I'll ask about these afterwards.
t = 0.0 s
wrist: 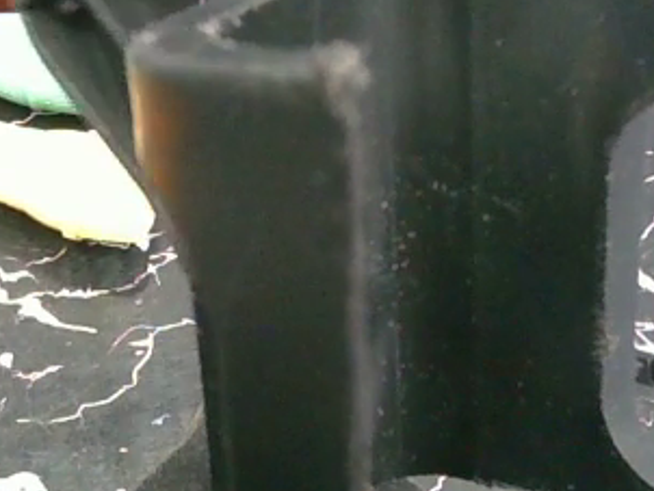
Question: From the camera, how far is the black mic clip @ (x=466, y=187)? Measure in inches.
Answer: The distance from the camera to the black mic clip @ (x=466, y=187) is 3.2 in.

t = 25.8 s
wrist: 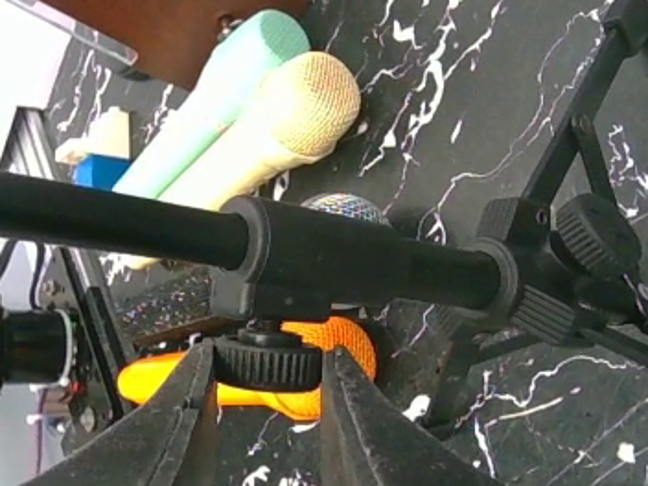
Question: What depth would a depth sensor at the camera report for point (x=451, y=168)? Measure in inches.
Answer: Along the camera's viewing axis, point (x=451, y=168) is 12.3 in out.

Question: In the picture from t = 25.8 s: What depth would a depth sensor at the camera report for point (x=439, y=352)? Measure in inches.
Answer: Point (x=439, y=352) appears at a camera distance of 12.2 in.

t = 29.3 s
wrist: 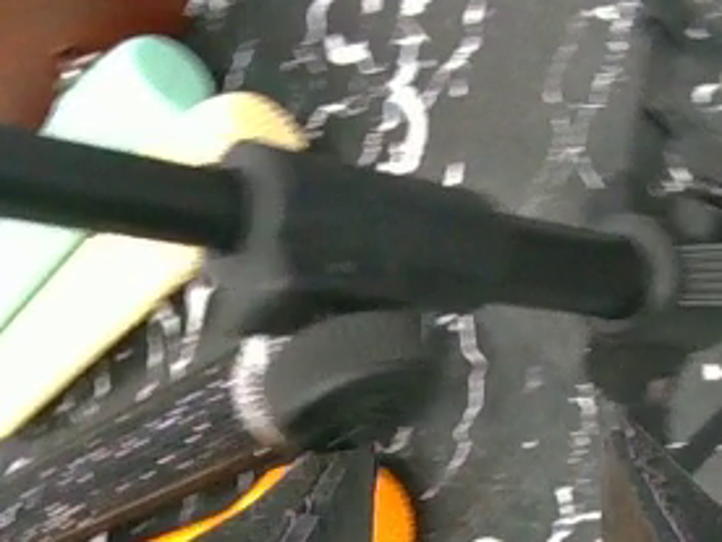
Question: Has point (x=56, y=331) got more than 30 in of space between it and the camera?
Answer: No.

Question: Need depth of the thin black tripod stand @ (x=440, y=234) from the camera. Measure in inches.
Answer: From the lens, the thin black tripod stand @ (x=440, y=234) is about 6.1 in away.

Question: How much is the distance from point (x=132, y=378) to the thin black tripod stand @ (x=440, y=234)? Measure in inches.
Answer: The straight-line distance between point (x=132, y=378) and the thin black tripod stand @ (x=440, y=234) is 11.8 in.

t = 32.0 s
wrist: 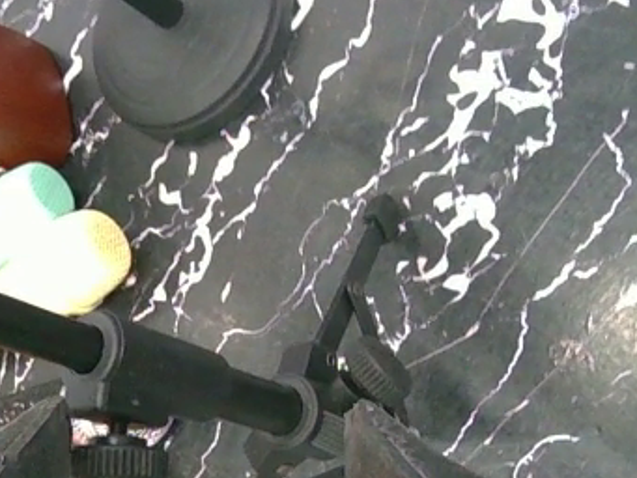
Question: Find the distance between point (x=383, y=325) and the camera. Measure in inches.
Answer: The picture puts point (x=383, y=325) at a depth of 12.2 in.

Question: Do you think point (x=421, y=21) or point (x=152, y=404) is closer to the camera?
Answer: Weighing point (x=421, y=21) against point (x=152, y=404) for camera distance, the nearer is point (x=152, y=404).

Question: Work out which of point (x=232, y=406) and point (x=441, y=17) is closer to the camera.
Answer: Out of point (x=232, y=406) and point (x=441, y=17), closest to the camera is point (x=232, y=406).

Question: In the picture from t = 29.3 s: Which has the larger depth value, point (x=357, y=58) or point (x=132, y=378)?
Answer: Between point (x=132, y=378) and point (x=357, y=58), the one that lies farther from the camera is point (x=132, y=378).

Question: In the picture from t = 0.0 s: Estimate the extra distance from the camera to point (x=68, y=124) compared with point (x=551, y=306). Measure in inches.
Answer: From the viewpoint, point (x=68, y=124) is farther than point (x=551, y=306) by approximately 13.2 in.

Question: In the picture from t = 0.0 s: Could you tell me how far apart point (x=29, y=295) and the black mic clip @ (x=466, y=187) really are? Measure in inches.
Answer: The actual distance between point (x=29, y=295) and the black mic clip @ (x=466, y=187) is close to 12.8 in.

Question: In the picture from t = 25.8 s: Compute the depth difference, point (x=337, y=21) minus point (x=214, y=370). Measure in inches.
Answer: Along the depth axis, point (x=337, y=21) lies beyond point (x=214, y=370) by 10.1 in.

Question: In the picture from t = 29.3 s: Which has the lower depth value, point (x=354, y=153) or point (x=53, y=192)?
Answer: Comparing point (x=354, y=153) with point (x=53, y=192), the nearer to the camera is point (x=53, y=192).

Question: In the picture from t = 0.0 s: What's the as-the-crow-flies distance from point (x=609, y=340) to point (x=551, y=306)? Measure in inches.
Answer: The segment joining point (x=609, y=340) and point (x=551, y=306) has a length of 0.3 in.

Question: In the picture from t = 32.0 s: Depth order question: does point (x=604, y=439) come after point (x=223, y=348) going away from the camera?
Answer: No.

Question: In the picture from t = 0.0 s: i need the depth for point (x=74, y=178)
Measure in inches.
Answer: Relative to the camera, point (x=74, y=178) sits at a depth of 14.3 in.

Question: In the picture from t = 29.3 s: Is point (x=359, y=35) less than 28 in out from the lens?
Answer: Yes.

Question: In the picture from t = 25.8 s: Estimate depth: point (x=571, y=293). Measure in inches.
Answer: The distance from the camera to point (x=571, y=293) is 7.0 in.

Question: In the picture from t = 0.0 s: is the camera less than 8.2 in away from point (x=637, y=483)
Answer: Yes.

